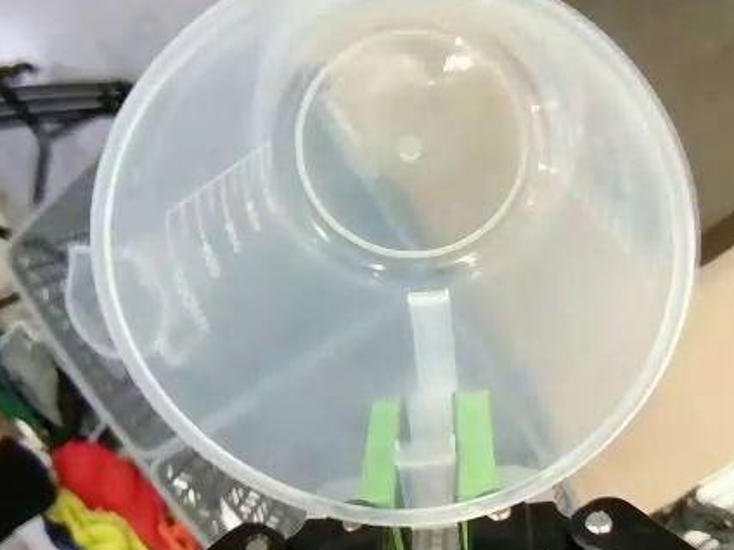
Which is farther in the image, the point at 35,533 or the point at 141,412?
the point at 35,533

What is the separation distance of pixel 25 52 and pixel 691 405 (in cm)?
178.2

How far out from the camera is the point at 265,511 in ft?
2.00

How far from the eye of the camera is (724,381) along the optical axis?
534 millimetres

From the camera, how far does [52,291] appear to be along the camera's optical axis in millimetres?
512

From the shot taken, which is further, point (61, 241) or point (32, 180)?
point (32, 180)

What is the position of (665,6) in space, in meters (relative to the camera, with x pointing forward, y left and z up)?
(0.459, -0.253, 0.228)

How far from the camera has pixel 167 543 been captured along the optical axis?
149.6 centimetres

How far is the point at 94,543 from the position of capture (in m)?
1.51

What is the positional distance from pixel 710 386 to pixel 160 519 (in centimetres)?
141.1

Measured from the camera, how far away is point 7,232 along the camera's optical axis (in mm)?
1227

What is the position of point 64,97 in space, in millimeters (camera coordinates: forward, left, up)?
(1159, 623, 363)

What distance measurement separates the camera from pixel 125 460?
1552 mm

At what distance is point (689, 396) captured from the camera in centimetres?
54.3

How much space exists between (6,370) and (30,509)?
0.43 m

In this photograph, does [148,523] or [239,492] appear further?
[148,523]

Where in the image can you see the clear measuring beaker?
[390,189]

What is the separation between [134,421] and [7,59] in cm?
151.1
